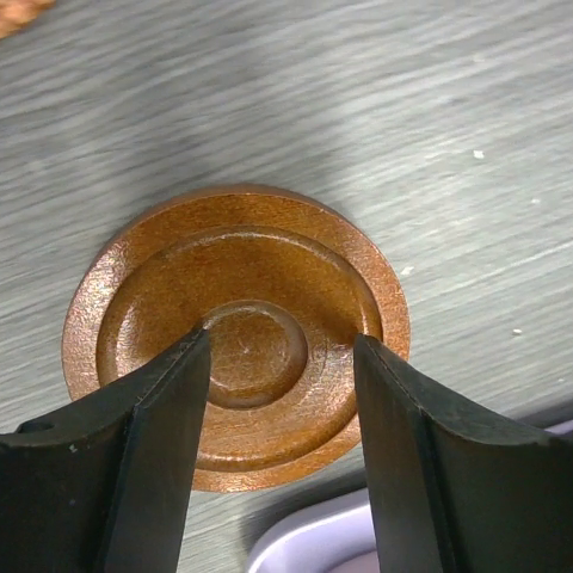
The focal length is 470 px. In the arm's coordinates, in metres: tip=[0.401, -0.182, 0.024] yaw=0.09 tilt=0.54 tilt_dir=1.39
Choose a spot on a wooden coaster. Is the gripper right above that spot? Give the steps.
Wooden coaster: pixel (257, 263)
Going straight down, the gripper lands at: (278, 339)
Error right in the picture ≈ -0.007 m
Error up in the picture ≈ 0.026 m
Picture right, in the arm's axes = (cos(yaw), sin(yaw)) = (cos(0.09), sin(0.09)) = (0.996, 0.090)
Picture up, in the arm's axes = (-sin(yaw), cos(yaw)) = (-0.090, 0.996)
Move = error right × picture right + error up × picture up = -0.007 × (0.996, 0.090) + 0.026 × (-0.090, 0.996) = (-0.009, 0.025) m
Target = tip + move = (0.401, -0.182) + (-0.009, 0.025) = (0.392, -0.157) m
Distance to move = √((-0.009)² + 0.025²) = 0.027 m
Lined up (within 0.02 m)? 0.027 ≥ 0.02, so no
